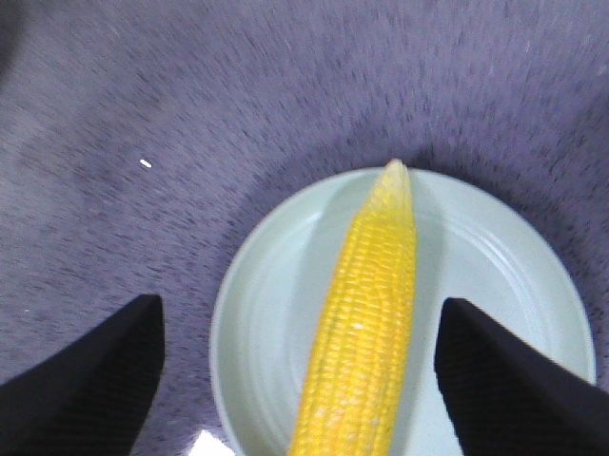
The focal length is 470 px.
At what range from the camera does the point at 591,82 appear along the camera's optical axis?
0.283 m

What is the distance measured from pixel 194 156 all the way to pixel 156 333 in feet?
0.738

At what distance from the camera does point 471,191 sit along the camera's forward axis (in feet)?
0.838

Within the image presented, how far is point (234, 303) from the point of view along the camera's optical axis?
0.271 meters

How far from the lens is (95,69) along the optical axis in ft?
1.116

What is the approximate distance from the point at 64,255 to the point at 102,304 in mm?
45

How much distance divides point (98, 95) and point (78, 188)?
0.069 metres

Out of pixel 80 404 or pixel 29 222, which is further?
pixel 29 222

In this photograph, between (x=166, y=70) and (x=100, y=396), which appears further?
(x=166, y=70)

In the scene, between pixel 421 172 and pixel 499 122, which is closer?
pixel 421 172

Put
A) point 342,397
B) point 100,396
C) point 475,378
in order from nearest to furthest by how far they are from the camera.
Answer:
point 100,396
point 475,378
point 342,397

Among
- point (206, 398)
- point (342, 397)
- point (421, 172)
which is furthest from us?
point (206, 398)

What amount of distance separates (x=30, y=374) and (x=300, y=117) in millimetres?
249

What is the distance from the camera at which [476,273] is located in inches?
10.42

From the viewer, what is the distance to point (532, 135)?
28.3cm

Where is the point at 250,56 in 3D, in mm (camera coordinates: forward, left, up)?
(323, 40, 109)

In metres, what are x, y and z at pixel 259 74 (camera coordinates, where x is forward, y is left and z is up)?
(0.319, 0.034, 0.095)

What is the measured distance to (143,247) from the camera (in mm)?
307

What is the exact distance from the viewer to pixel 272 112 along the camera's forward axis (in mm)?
312

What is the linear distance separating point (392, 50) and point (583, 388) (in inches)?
10.38

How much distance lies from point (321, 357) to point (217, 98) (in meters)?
0.187

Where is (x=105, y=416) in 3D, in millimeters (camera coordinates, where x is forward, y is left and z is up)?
(76, 33, -32)

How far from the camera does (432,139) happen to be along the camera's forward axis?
0.957 ft
